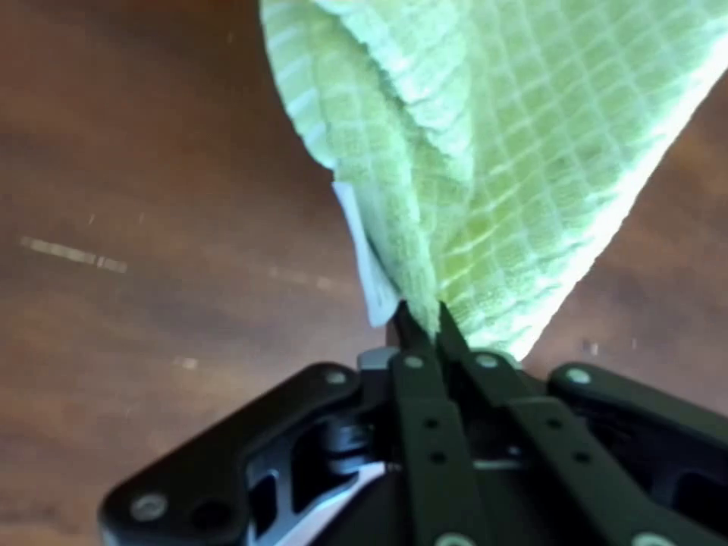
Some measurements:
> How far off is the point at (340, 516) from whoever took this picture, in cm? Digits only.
8.6
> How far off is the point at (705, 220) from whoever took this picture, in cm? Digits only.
27.1
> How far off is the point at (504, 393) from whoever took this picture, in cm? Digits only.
11.5
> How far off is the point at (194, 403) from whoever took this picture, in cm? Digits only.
24.0
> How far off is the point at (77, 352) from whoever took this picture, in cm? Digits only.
21.5
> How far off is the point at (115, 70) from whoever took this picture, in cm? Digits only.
17.5
